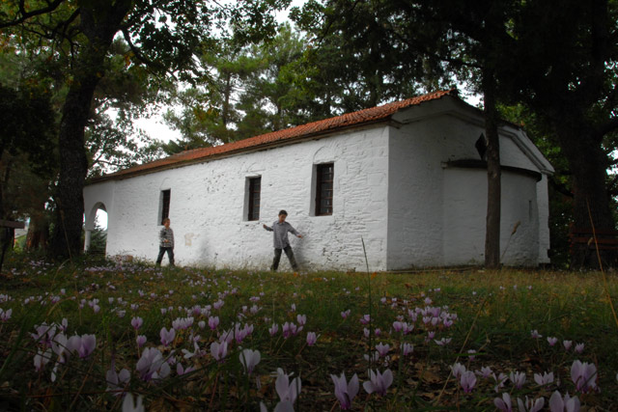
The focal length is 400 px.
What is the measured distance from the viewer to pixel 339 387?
83 cm

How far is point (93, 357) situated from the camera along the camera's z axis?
1.23m

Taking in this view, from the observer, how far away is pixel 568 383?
66.8 inches

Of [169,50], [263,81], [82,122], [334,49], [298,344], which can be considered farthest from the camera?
[263,81]

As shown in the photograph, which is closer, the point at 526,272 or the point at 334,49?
the point at 526,272

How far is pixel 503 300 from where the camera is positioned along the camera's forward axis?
3.95 meters

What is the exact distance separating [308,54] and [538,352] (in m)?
11.0

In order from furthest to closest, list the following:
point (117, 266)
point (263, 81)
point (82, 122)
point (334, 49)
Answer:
point (263, 81) > point (334, 49) > point (82, 122) > point (117, 266)

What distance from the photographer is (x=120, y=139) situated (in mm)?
23844

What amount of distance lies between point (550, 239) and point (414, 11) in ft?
53.7

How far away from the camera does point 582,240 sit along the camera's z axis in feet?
35.1

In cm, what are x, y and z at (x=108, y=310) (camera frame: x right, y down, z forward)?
(-145, 75, 288)

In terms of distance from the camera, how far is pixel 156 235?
1877 cm

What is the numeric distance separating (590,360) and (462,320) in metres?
0.82

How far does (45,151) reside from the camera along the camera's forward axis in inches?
468

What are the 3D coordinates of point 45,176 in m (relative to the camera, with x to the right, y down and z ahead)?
(-8.46, -0.96, 12.80)

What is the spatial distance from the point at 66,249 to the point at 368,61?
10.0 meters

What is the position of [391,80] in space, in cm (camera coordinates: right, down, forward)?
(272, -414, 1312)

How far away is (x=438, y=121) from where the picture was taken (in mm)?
13070

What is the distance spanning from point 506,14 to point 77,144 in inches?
478

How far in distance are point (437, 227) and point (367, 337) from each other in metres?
10.8

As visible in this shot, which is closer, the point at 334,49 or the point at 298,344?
the point at 298,344
